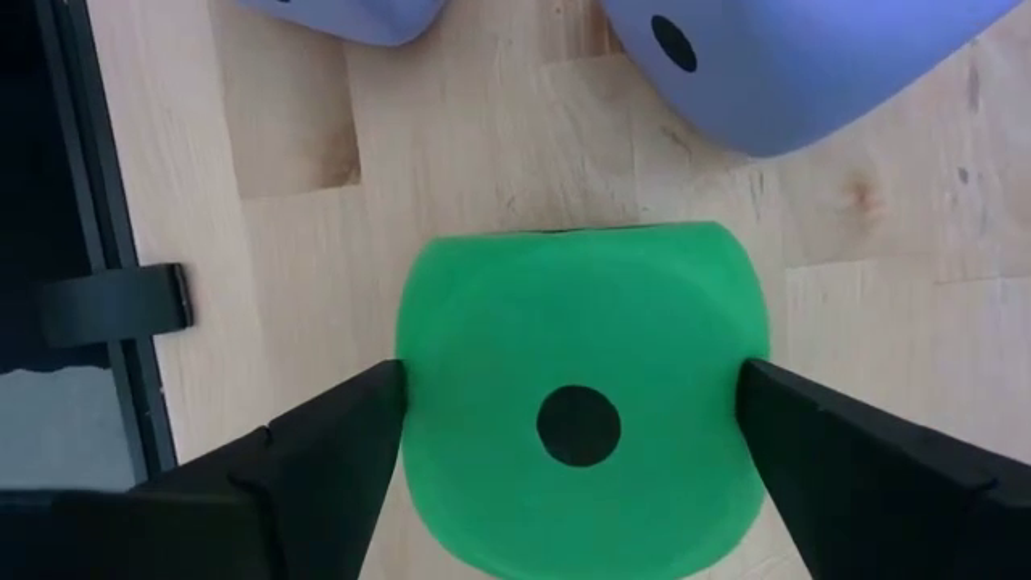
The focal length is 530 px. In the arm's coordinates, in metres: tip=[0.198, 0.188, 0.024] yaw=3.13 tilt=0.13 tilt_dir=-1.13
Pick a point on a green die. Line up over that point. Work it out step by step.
Green die: at (580, 395)
Going straight down, the gripper lands at: (569, 384)
Gap right in the picture ≈ 0.002 m
Gap up in the picture ≈ 0.000 m
Picture right, in the arm's axes = (cos(yaw), sin(yaw)) = (cos(3.13), sin(3.13)) = (-1.000, 0.012)
Picture up, in the arm's axes = (-sin(yaw), cos(yaw)) = (-0.012, -1.000)
Move = gap right × picture right + gap up × picture up = 0.002 × (-1.000, 0.012) + 0.000 × (-0.012, -1.000) = (-0.002, 0.000) m
Goal = tip + move = (0.198, 0.188) + (-0.002, 0.000) = (0.196, 0.188) m
Length of the move = √((-0.002)² + 0.000²) = 0.002 m
Lined up before moving (within 0.02 m)? 0.002 < 0.02, so yes
